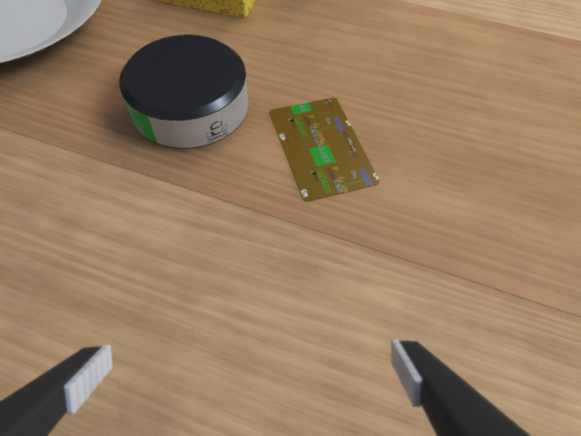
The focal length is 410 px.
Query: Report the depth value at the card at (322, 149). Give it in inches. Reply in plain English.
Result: From where the picture was taken, the card at (322, 149) is about 11.3 in away.
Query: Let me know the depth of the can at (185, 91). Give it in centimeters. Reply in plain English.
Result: The camera is separated from the can at (185, 91) by 26.5 cm.
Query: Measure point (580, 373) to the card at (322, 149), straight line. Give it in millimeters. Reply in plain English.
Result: As the crow flies, point (580, 373) to the card at (322, 149) is 196 mm.
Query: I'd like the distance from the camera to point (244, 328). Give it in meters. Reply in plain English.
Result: The depth of point (244, 328) is 0.221 m.
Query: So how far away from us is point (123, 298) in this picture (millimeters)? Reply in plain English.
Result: From where the picture was taken, point (123, 298) is about 228 mm away.
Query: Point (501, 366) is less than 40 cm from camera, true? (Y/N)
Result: Y
